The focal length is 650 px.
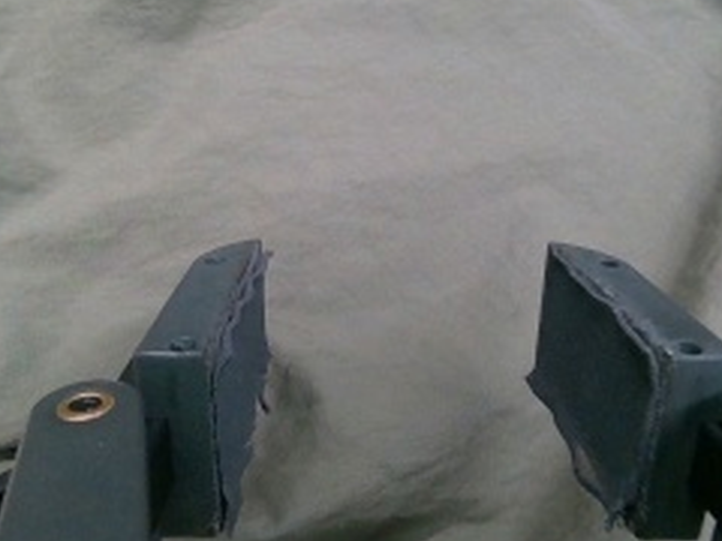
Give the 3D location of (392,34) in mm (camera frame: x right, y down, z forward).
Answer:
(9, -65, 180)

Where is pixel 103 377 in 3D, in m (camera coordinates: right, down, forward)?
(-0.043, 0.018, 0.108)

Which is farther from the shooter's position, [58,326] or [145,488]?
[58,326]

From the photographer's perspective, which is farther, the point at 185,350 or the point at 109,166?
the point at 109,166

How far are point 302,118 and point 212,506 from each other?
0.360 feet

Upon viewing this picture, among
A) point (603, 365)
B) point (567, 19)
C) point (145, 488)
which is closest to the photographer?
point (145, 488)

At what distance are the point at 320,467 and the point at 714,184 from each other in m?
0.140

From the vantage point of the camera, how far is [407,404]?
0.435ft

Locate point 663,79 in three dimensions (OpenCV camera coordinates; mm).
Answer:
(92, -58, 199)

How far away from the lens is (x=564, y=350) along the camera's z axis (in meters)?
0.095

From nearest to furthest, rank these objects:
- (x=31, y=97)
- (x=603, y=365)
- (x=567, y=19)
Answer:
(x=603, y=365) < (x=31, y=97) < (x=567, y=19)

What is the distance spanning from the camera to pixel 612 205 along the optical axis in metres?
0.172

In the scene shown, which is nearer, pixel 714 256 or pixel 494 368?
pixel 494 368

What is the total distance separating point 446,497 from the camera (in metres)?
0.110

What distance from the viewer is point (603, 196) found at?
0.566 feet

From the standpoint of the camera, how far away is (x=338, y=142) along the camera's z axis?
0.161 metres

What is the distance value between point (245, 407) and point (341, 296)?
2.33 inches

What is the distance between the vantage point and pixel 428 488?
0.109 m

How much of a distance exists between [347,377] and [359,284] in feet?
0.094

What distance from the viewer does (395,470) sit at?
0.352 ft

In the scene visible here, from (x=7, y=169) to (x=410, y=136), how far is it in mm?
95

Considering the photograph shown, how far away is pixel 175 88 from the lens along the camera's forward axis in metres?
0.159

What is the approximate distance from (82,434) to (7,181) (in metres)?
0.097
